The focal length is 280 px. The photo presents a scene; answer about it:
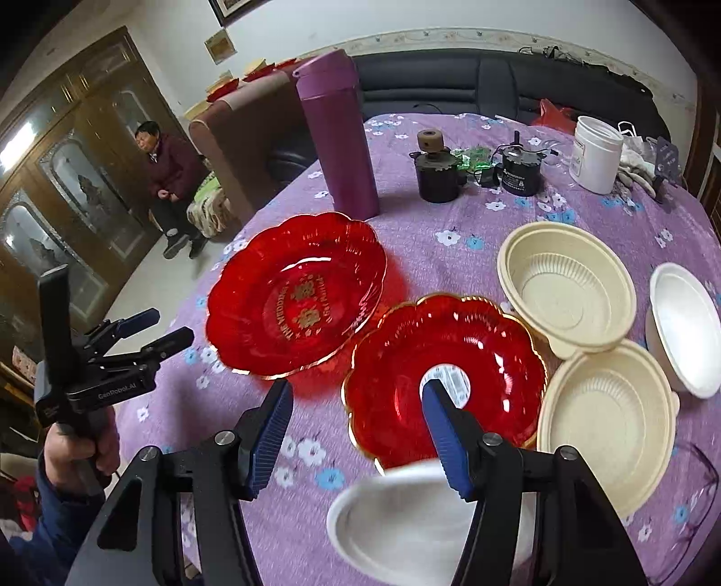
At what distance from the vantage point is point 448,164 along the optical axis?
305 mm

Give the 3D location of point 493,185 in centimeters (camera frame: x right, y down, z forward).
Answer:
(19.8, -18.0, 33.3)

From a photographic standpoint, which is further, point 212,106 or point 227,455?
point 212,106

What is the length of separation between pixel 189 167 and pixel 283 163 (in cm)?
94.0

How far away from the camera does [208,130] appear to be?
2.981 ft

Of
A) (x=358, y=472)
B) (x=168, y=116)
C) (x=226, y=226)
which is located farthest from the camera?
(x=168, y=116)

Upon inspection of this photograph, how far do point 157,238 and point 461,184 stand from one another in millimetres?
3230

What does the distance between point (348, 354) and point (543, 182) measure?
357 mm

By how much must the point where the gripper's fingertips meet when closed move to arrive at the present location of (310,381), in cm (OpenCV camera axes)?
(-4.5, 3.1, 12.8)

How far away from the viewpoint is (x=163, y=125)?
1.977m

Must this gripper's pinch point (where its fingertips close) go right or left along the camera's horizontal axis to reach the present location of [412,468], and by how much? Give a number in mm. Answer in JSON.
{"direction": "right", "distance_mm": 26}

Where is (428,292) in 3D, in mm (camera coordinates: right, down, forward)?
(73, -19, 274)

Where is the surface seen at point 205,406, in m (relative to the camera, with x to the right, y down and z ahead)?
(-0.170, 0.108, 0.267)

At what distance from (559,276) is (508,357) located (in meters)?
0.119

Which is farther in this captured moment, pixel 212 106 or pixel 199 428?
pixel 212 106

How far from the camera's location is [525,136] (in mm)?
382

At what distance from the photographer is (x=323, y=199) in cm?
40.8

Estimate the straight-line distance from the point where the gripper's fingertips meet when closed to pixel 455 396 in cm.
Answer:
12.2

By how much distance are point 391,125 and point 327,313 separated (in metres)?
0.490

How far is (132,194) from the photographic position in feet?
6.607

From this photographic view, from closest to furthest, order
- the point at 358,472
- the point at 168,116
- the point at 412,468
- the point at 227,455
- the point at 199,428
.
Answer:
1. the point at 227,455
2. the point at 412,468
3. the point at 358,472
4. the point at 199,428
5. the point at 168,116

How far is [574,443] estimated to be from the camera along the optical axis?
156 mm

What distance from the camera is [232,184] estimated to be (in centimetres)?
120.8

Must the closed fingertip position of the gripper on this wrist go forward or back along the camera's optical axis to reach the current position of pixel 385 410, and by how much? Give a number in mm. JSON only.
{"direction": "forward", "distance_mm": 90}

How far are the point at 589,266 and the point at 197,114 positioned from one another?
147.5 cm

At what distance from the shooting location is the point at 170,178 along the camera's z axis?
4.844 ft
